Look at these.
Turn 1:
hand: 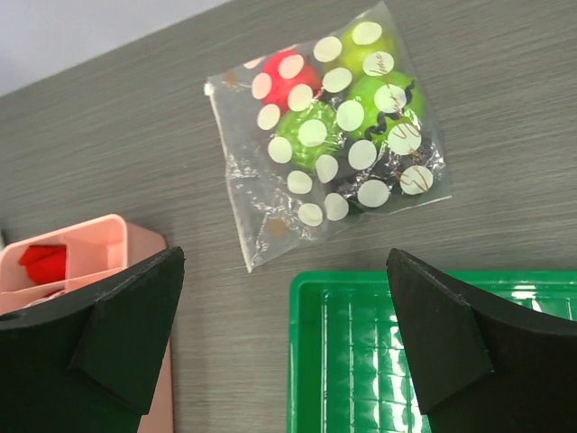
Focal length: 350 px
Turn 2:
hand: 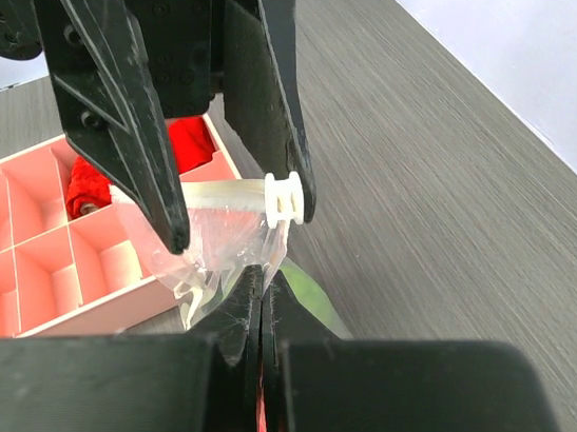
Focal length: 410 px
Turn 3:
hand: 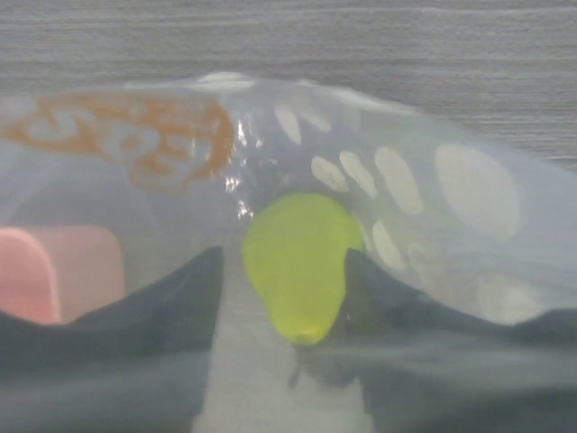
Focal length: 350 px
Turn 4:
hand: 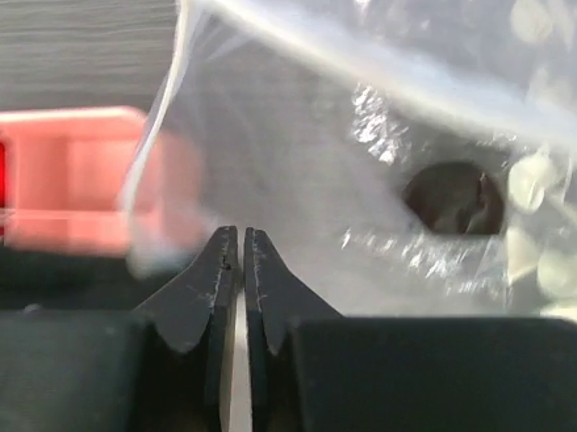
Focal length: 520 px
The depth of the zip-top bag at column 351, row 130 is 34.4 centimeters.
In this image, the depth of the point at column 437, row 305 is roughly 33.7 centimeters.
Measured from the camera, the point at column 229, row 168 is 36.4 centimeters away.
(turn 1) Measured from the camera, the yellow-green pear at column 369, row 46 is 35.1 centimeters away.
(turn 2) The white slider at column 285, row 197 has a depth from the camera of 13.9 centimeters.
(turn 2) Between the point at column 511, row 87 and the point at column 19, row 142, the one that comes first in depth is the point at column 511, row 87.
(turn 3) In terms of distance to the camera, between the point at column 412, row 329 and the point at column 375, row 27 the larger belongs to the point at column 375, row 27.
